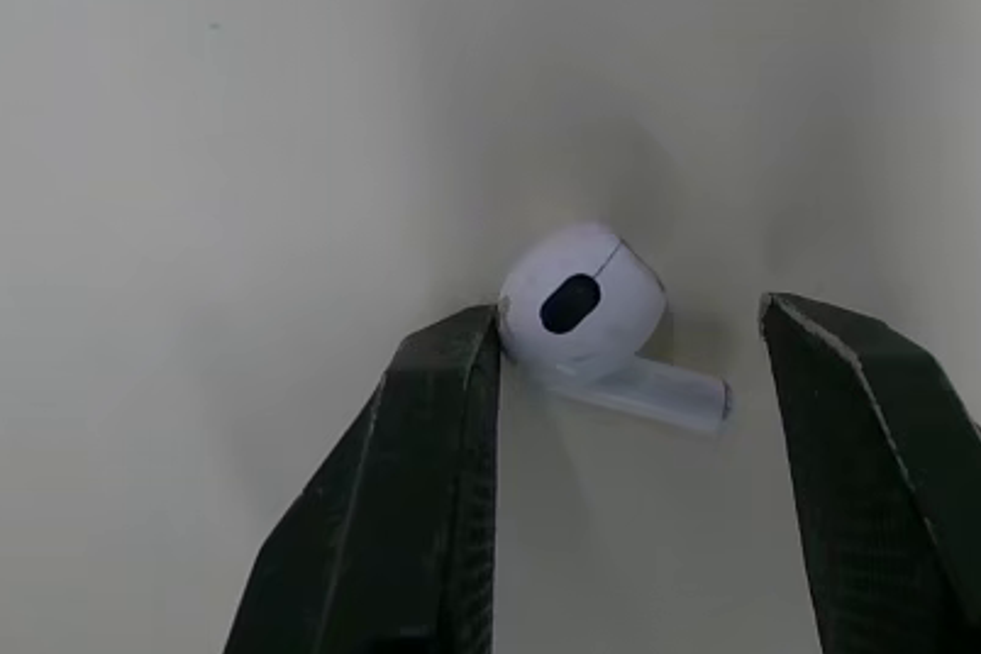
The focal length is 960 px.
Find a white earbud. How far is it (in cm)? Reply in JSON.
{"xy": [582, 306], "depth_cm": 9.4}
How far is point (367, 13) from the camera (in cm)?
9.1
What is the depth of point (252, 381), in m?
0.102
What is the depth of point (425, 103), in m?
0.094
